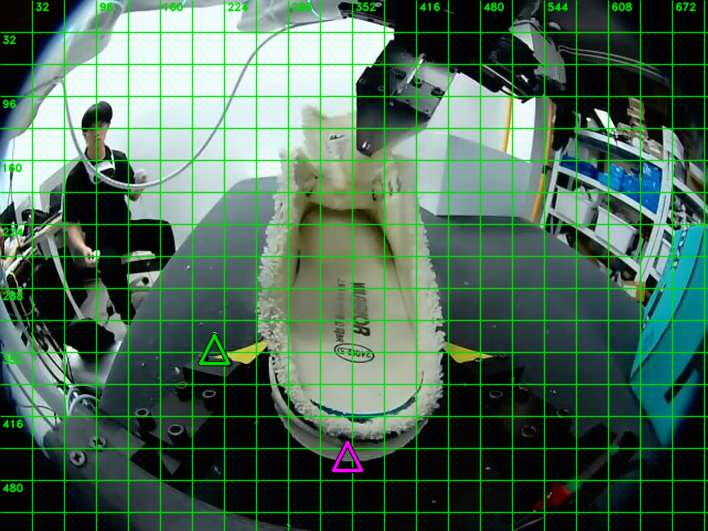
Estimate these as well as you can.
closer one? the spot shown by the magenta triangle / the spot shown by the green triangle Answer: It looks like the spot shown by the magenta triangle is nearer.
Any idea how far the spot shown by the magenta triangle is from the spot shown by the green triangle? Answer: It comes to 9.9 cm.
